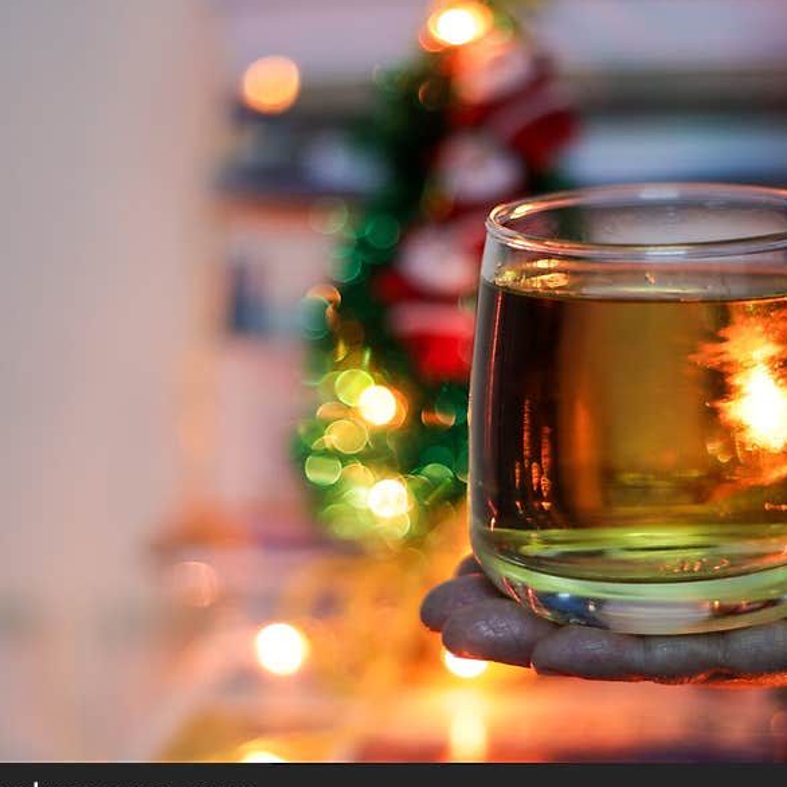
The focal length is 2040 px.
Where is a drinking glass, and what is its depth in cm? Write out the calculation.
Position in the image: (666, 406)
Opposite edges: (662, 188), (666, 631)
Apparent size = sqrt((666 - 662)^2 + (631 - 188)^2) = 443 px
True size ≈ 9.1 cm
Distance = focal length * true size / apparent size = 2040 * 9.1 / 443 = 41.9 cm
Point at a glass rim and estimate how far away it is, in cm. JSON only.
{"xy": [662, 196], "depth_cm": 45.8}
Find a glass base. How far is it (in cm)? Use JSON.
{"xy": [673, 595], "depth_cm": 41.8}
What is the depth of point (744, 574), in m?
0.42
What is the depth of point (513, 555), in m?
0.43
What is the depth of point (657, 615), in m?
0.42
